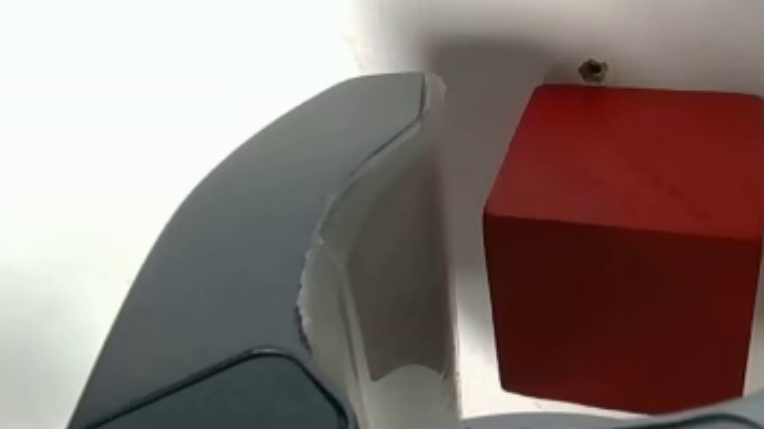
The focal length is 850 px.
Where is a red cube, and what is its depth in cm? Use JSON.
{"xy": [624, 214], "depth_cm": 12.4}
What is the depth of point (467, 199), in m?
0.180
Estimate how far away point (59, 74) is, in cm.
19.6
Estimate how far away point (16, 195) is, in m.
0.227
